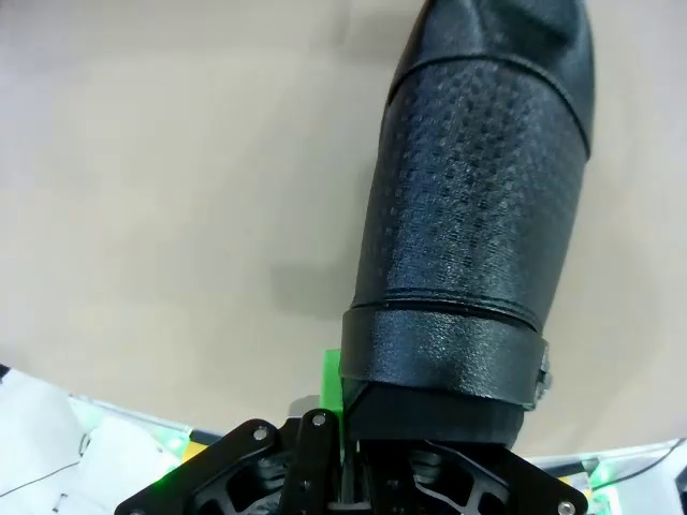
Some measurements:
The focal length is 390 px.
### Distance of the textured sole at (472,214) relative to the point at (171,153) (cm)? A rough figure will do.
Approx. 14 cm.

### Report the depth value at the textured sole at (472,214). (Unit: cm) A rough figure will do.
Approx. 10 cm.

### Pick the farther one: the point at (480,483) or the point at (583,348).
The point at (583,348).

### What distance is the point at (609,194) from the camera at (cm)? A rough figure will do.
Approx. 16 cm.

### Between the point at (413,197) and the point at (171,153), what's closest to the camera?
The point at (413,197).

